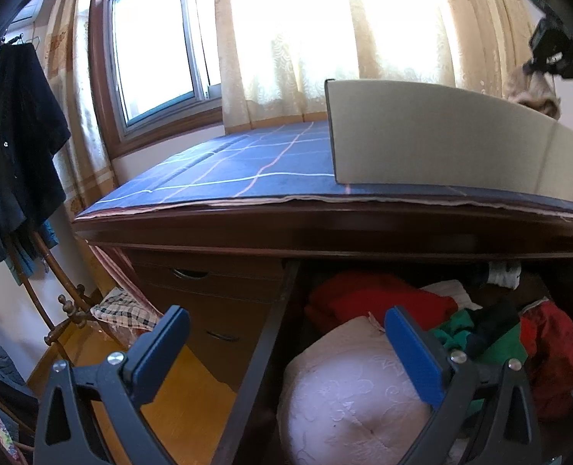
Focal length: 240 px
How far is the spot at (176,212) from where the picture was taken? Round it.
about 20 cm
distance camera the spot at (216,278)
Round it.
about 30 cm
Find the distance between the spot at (364,76) and the camera. Round it.
about 53 cm
Which of the two, the spot at (260,156) or the spot at (302,316), is further from the camera?
the spot at (260,156)
camera to the spot at (287,247) distance pls
Round it.
about 20 cm
is the spot at (195,116) closer than 96 cm to the camera
Return a boolean.
true
